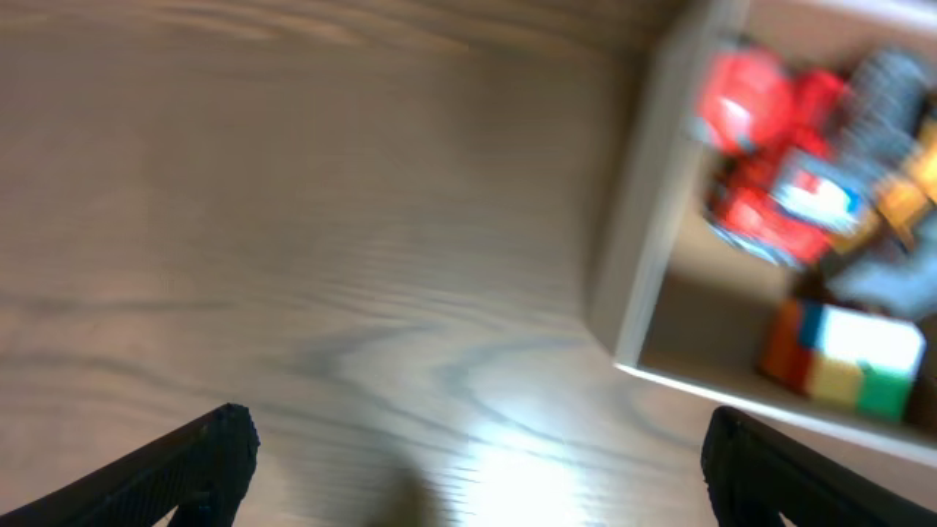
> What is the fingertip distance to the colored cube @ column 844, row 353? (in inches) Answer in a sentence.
The distance separating the colored cube @ column 844, row 353 from the fingertips is 10.2in.
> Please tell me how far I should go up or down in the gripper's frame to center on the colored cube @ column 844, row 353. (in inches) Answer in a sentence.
The up/down offset of the colored cube @ column 844, row 353 from the tool axis, in the gripper's frame, is 3.3in down.
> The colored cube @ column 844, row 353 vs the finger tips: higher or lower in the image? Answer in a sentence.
In the image, the colored cube @ column 844, row 353 appears higher than the finger tips.
